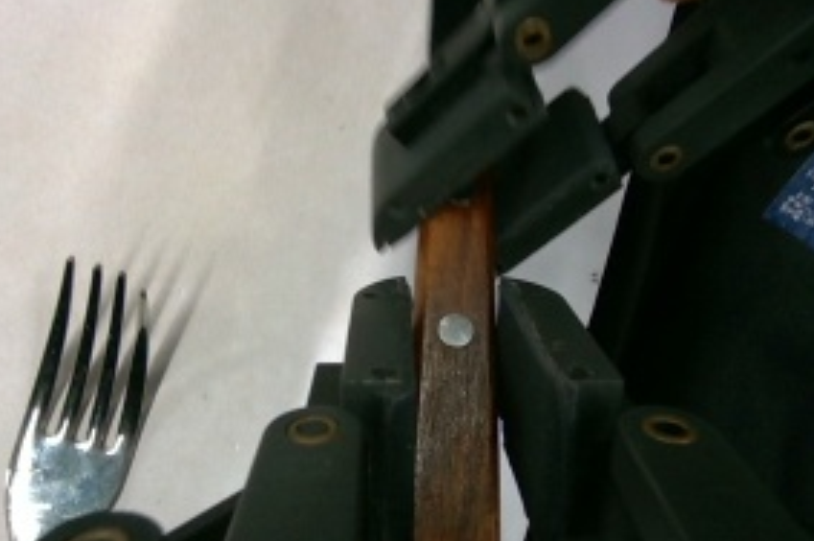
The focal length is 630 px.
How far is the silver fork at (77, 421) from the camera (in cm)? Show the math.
True size ≈ 2.4 cm
Opposite edges: (28, 408), (136, 438)
Size in the image = sqrt((136 - 28)^2 + (438 - 408)^2) = 112 px
Distance from the camera = focal length * true size / size in the image = 630 * 2.4 / 112 = 13.5 cm
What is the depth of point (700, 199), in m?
0.21
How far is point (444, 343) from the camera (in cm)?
8.7
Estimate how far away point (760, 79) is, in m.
0.10
